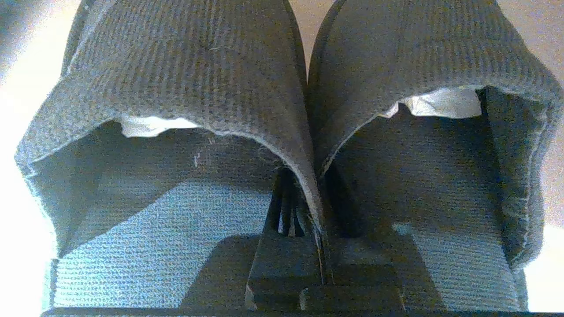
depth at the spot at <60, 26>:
21 centimeters
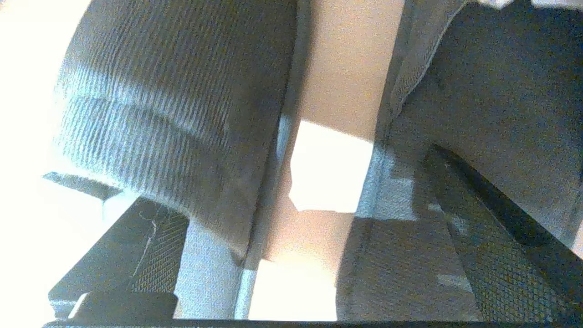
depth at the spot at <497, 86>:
13 centimeters
